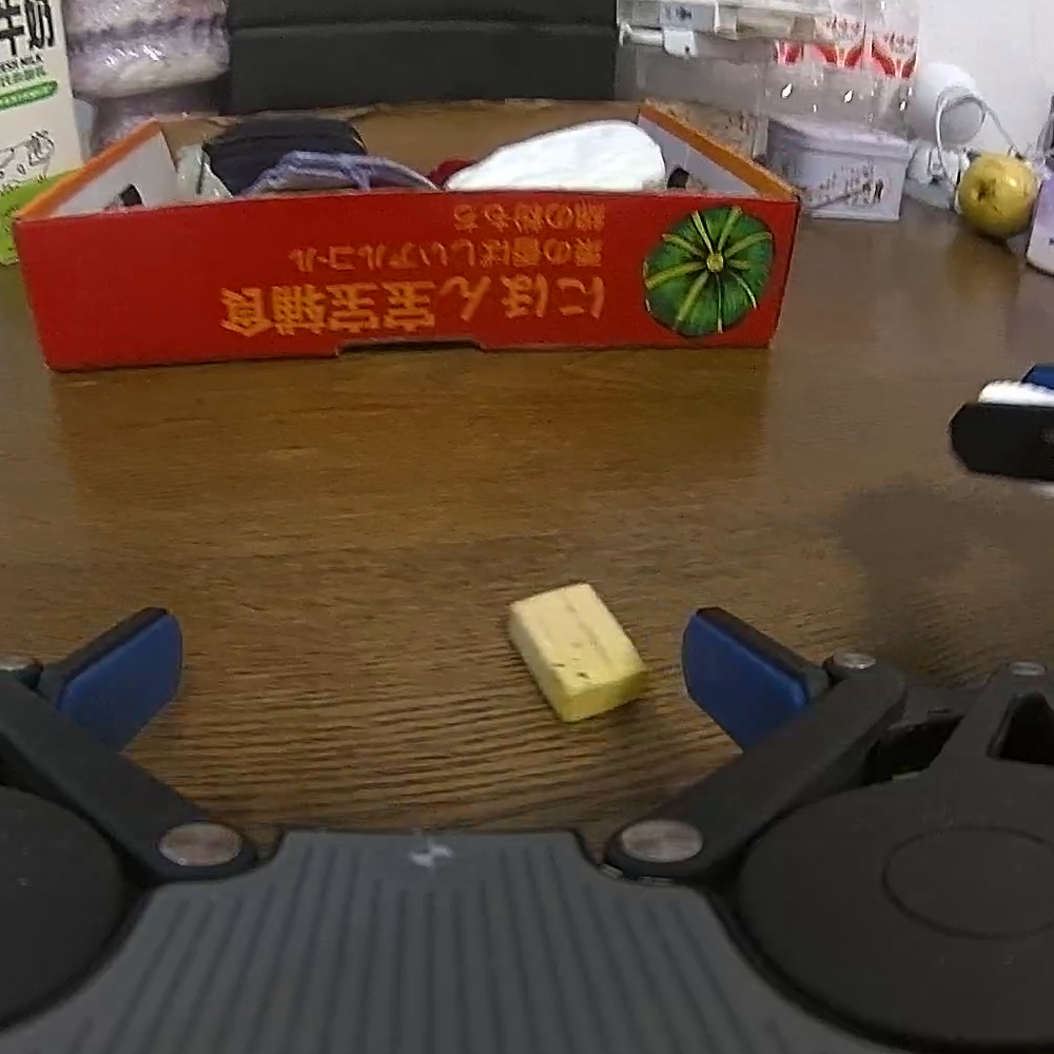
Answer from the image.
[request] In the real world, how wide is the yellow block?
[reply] 2.4 centimeters
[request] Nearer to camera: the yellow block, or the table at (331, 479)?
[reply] the yellow block
